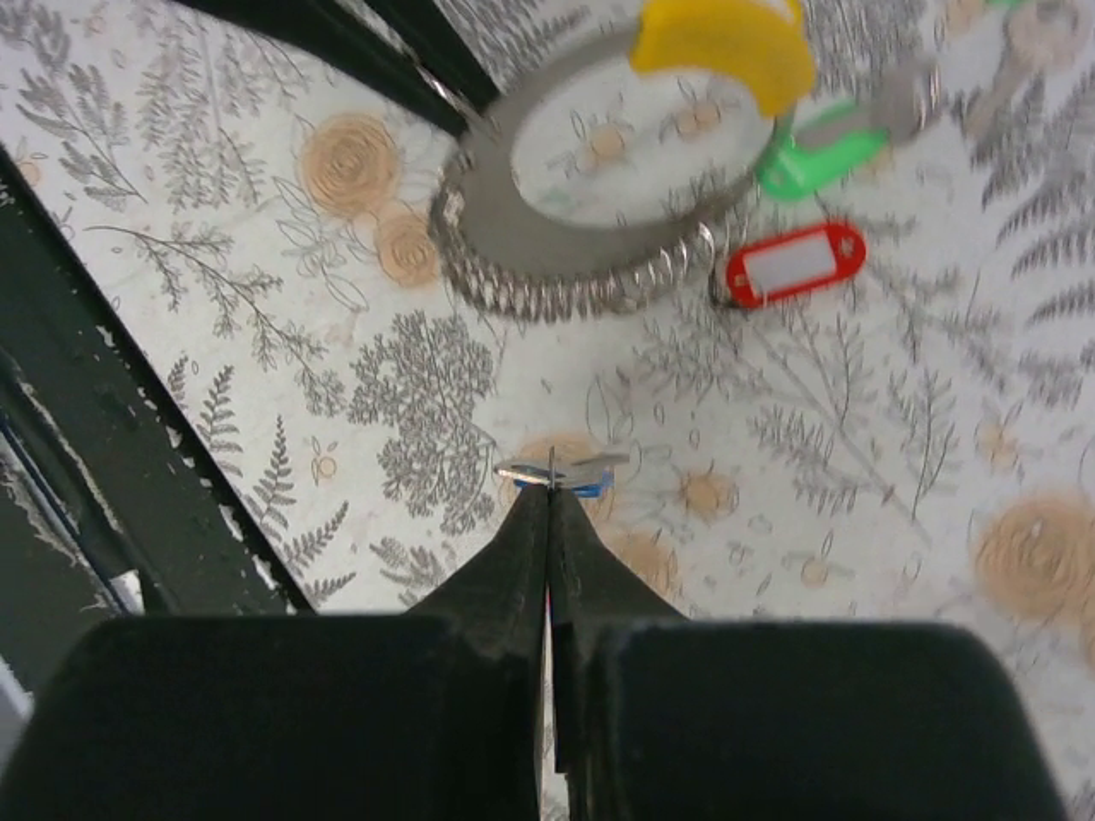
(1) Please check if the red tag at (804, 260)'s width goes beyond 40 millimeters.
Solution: No.
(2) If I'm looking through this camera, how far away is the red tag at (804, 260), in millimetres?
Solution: Close to 232 millimeters.
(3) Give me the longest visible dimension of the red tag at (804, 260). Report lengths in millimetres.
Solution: About 48 millimeters, I think.
